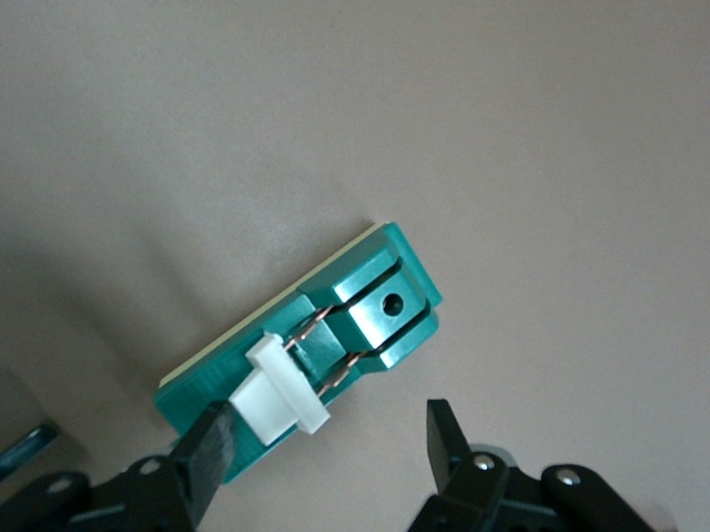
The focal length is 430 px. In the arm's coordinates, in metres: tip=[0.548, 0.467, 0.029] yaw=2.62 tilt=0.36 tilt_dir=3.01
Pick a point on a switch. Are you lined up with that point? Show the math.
Switch: pixel (366, 299)
Spot straight below the gripper: (307, 397)
Gap right in the picture ≈ 0.012 m
Gap up in the picture ≈ 0.048 m
Picture right, in the arm's axes = (cos(yaw), sin(yaw)) = (cos(2.62), sin(2.62)) = (-0.867, 0.498)
Picture up, in the arm's axes = (-sin(yaw), cos(yaw)) = (-0.498, -0.867)
Move = gap right · picture right + gap up · picture up = 0.012 · (-0.867, 0.498) + 0.048 · (-0.498, -0.867) = (-0.034, -0.036) m
Goal = tip + move = (0.548, 0.467) + (-0.034, -0.036) = (0.514, 0.431) m
Length of the move = √((-0.034)² + (-0.036)²) = 0.050 m
Lined up (within 0.02 m)? 0.050 ≥ 0.02, so no
